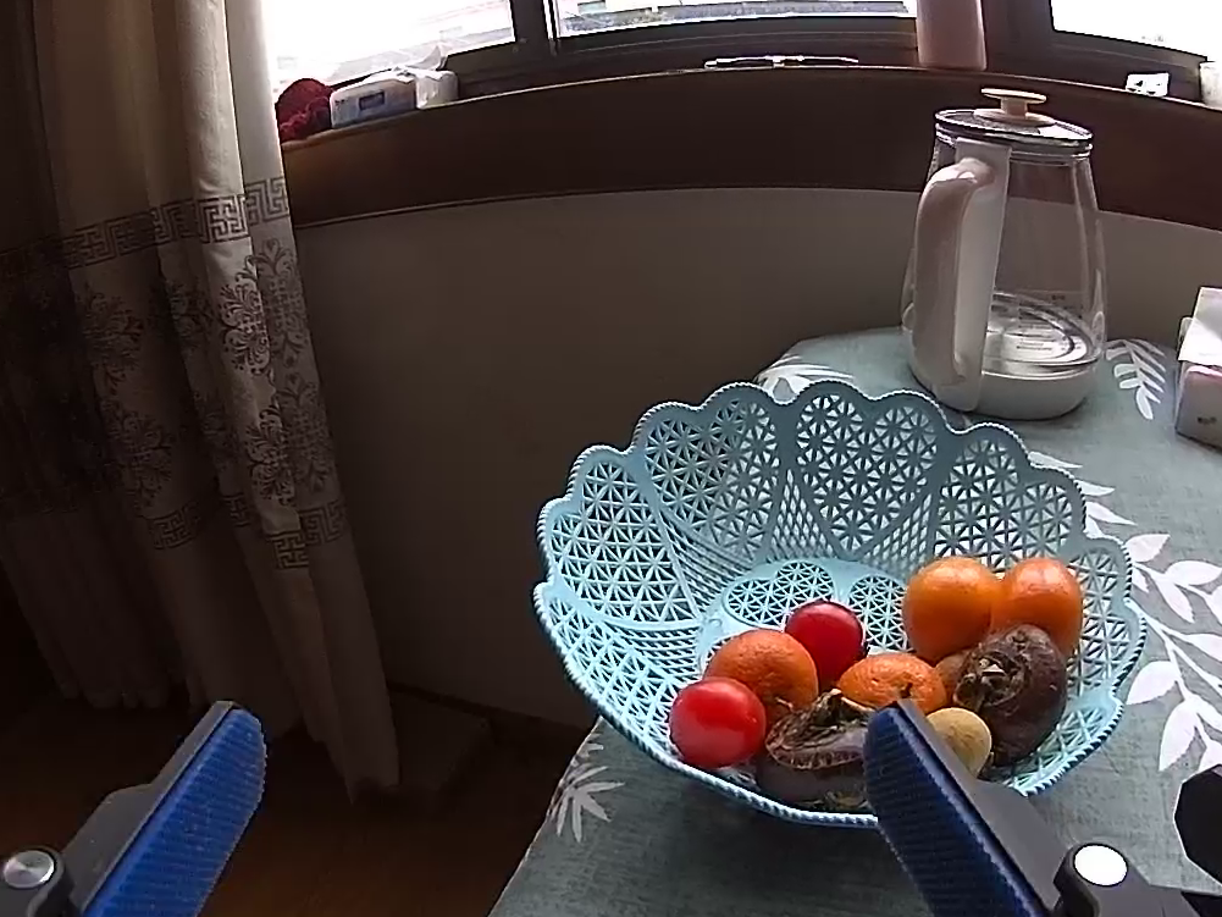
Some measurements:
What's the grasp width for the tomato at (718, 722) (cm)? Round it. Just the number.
3
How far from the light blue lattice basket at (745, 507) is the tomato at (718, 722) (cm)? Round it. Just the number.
14
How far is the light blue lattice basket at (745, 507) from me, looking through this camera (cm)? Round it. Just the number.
33
